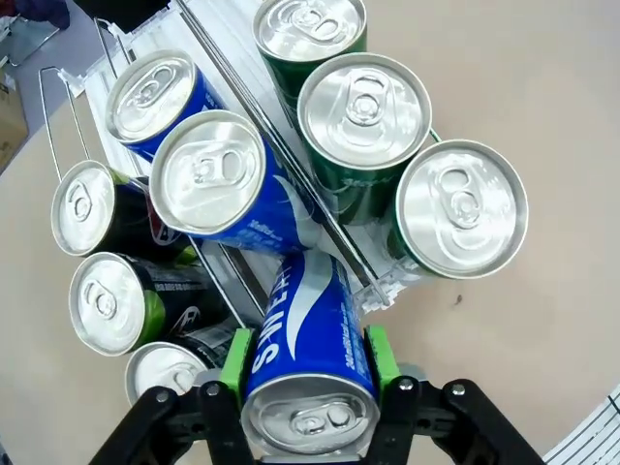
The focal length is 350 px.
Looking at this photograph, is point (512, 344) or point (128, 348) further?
point (512, 344)

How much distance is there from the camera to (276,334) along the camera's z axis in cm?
12.6

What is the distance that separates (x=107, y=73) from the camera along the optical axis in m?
0.307

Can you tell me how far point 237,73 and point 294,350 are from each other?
26.1 cm

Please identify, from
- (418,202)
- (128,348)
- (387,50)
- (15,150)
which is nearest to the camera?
(418,202)

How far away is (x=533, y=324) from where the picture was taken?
0.783 ft

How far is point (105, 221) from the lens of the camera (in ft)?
0.513

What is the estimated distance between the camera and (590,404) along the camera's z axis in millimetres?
222

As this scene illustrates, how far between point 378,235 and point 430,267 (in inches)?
5.40

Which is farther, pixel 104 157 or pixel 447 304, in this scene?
pixel 104 157

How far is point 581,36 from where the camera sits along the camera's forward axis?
0.254m

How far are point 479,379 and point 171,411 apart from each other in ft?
0.783

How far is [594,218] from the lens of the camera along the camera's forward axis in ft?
0.783

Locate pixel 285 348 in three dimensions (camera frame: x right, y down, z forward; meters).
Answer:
(-0.009, 0.039, 0.116)

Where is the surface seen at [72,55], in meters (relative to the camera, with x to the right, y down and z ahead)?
(-1.334, -1.003, 1.429)

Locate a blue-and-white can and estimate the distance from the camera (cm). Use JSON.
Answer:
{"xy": [305, 333], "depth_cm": 12.2}

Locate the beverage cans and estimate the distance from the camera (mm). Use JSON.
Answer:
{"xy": [364, 107], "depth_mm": 127}

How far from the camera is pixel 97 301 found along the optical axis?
0.151 metres

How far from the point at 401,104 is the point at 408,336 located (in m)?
0.182
